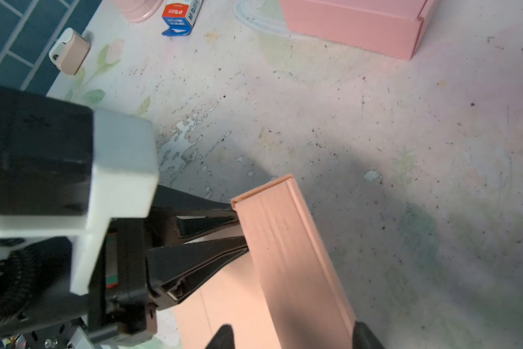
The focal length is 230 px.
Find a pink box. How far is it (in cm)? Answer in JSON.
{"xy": [377, 18], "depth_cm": 21.5}
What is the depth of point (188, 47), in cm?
33.6
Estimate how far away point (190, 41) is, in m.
0.338
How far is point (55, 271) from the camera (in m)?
0.126
